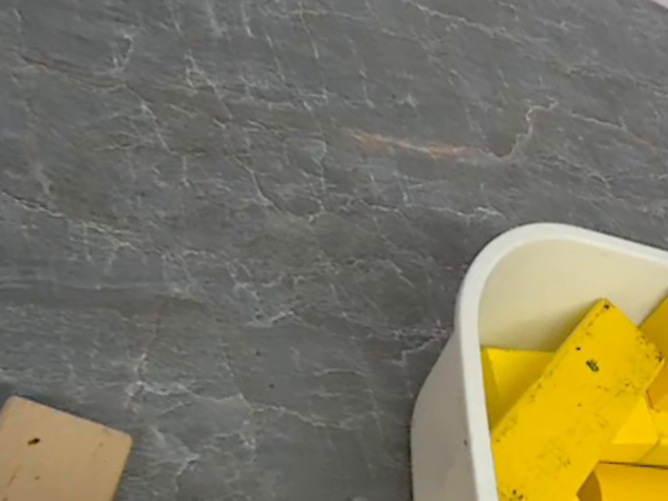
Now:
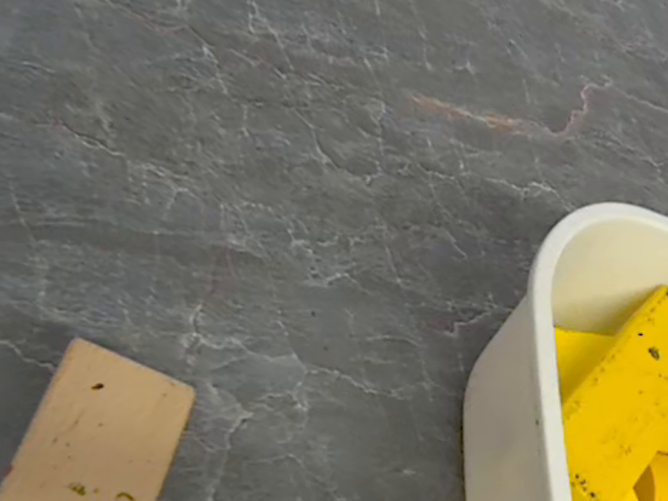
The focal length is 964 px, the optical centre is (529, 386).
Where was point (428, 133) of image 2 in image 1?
[371, 168]
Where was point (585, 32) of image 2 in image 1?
[528, 55]
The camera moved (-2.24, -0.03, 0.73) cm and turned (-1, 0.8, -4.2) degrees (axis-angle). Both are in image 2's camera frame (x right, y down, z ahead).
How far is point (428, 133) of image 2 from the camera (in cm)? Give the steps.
In image 1: (371, 168)
Lens distortion: small, but non-square pixels can throw off triangulation
Depth: about 36.2 cm
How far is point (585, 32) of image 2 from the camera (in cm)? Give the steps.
In image 1: (528, 55)
Lens distortion: small, but non-square pixels can throw off triangulation
Depth: about 45.9 cm
